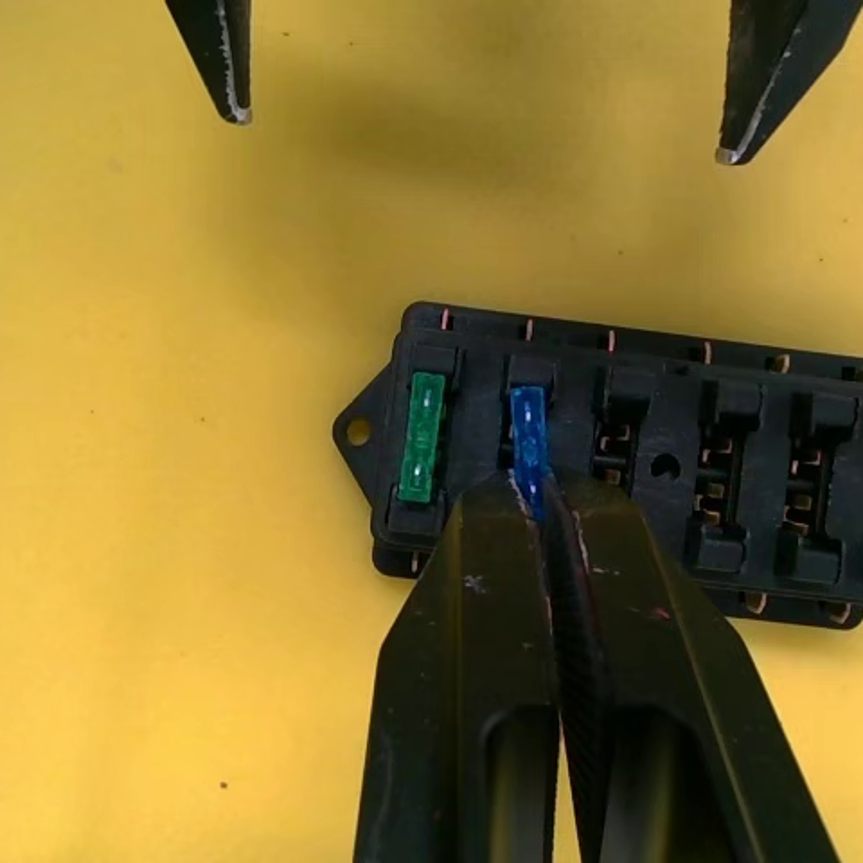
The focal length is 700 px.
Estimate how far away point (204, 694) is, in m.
0.13
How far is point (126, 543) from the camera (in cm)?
13.2
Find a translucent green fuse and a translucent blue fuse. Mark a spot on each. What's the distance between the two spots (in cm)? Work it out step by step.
Translucent green fuse: pixel (418, 437), depth ≈ 11.0 cm
Translucent blue fuse: pixel (527, 441), depth ≈ 10.5 cm
Gap across the image ≈ 1.7 cm
Depth gap = 11.0 - 10.5 = 0.5 cm
Distance = sqrt(gap across the image^2 + depth gap^2) = sqrt(1.7^2 + 0.5^2) = 1.8 cm
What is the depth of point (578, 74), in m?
0.14
